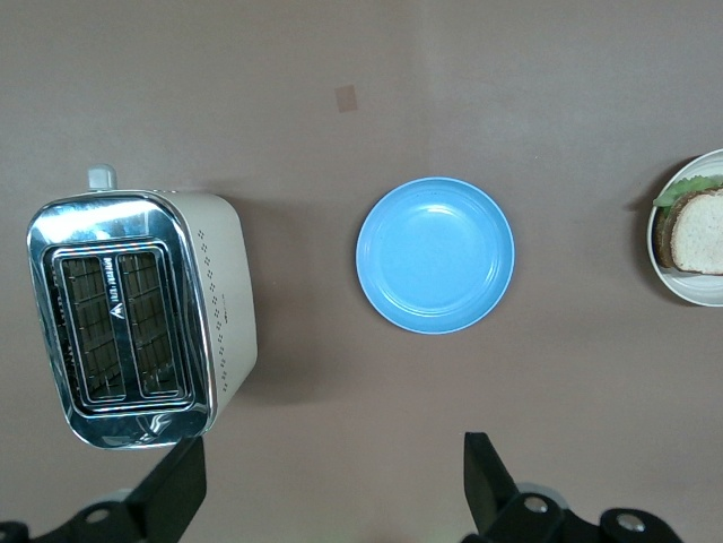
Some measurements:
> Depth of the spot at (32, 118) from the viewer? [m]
0.548
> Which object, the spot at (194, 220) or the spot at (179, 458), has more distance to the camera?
spot at (194, 220)
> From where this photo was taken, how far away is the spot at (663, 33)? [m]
0.526
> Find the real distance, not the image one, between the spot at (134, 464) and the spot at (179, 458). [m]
0.607
